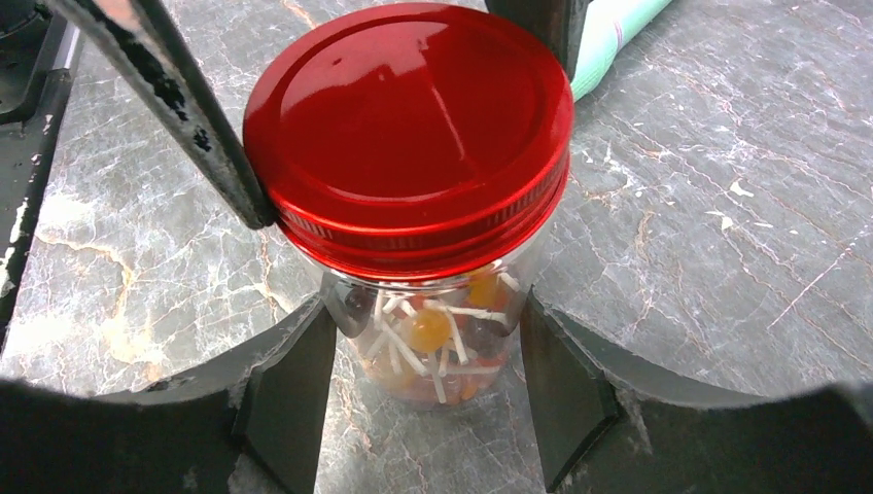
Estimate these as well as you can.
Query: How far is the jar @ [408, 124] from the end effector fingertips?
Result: About 3.2 inches from the jar @ [408, 124].
